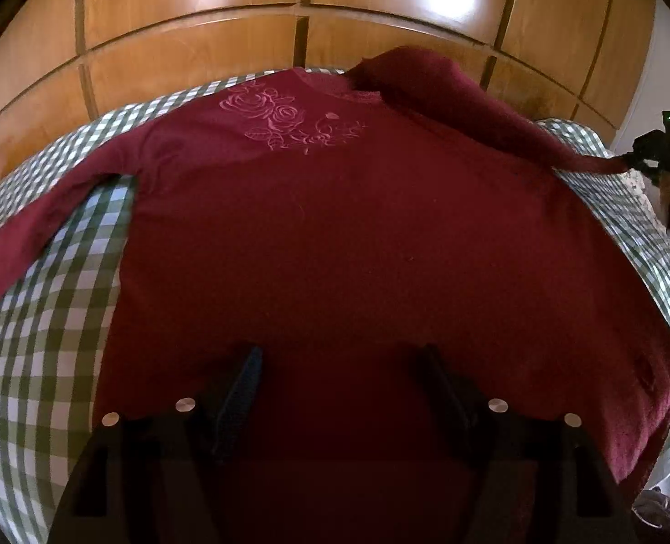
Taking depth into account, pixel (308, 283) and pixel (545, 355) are 0.147 m apart.
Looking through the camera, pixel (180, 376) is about 0.110 m away.
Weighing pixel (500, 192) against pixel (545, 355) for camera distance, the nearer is pixel (545, 355).
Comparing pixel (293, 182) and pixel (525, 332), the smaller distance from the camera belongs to pixel (525, 332).
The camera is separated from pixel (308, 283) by 0.144 m.
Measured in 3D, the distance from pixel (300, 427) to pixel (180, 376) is 0.061 m.
